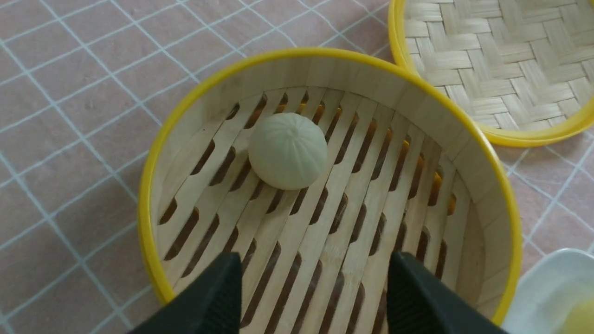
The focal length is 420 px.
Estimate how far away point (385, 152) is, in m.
0.293
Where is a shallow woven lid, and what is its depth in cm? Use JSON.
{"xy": [500, 61], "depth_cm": 37.5}
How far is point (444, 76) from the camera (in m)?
0.351
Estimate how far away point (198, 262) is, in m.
0.233
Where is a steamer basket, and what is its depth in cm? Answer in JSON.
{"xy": [325, 70], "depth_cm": 28.6}
